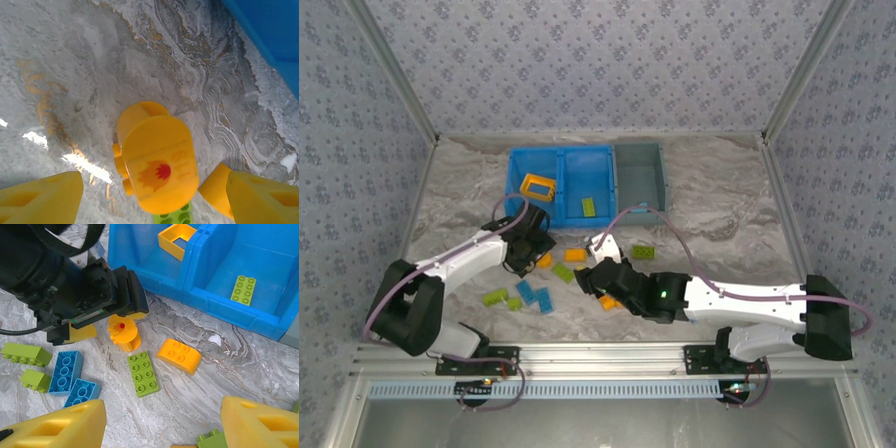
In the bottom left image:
> how far is the orange curved brick at <179, 356> away from the gripper tips
(a) 18.7 cm
(b) 37.8 cm
(a) 18.7 cm
> The green brick at <143, 373> — how far ahead of the fingertips along the approach axis?
(a) 9.3 cm
(b) 16.1 cm
(c) 5.3 cm
(d) 28.1 cm
(b) 16.1 cm
> gripper to the green brick at <143, 373>: go left or go right?
(a) right
(b) left
(b) left
